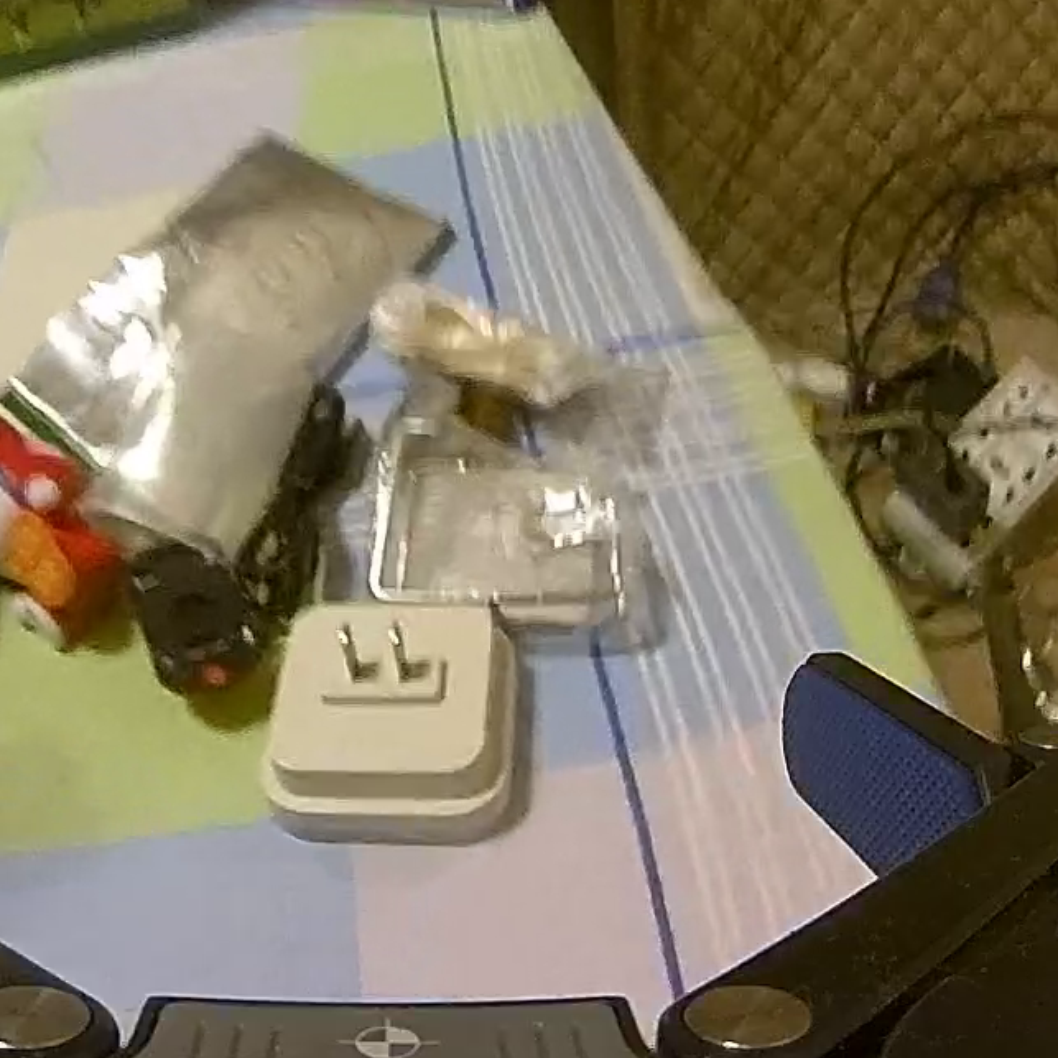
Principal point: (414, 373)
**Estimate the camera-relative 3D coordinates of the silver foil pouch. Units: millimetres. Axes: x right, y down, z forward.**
(-57, -12, 427)

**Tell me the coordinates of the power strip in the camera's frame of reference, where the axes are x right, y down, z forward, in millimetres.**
(385, 51, 708)

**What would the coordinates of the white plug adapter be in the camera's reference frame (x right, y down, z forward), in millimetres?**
(2, 89, 302)

